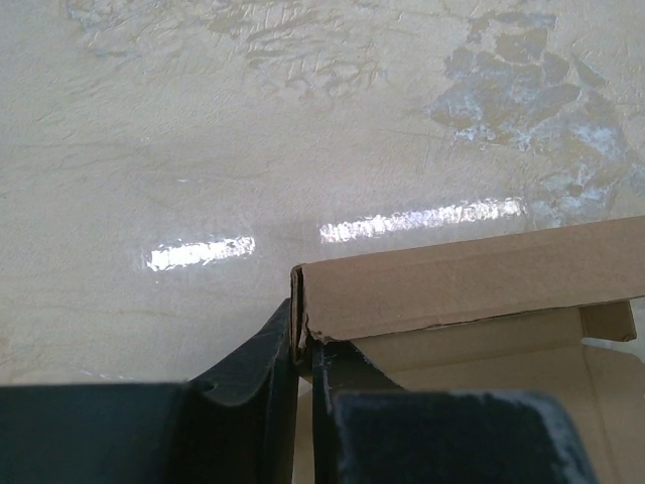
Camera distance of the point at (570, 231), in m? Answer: about 0.108 m
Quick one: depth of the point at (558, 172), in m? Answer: about 0.204 m
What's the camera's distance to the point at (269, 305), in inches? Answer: about 7.7 in
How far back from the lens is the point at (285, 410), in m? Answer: about 0.094 m
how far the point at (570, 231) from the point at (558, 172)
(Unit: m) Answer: about 0.115 m
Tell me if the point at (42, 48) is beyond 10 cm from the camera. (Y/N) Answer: Y
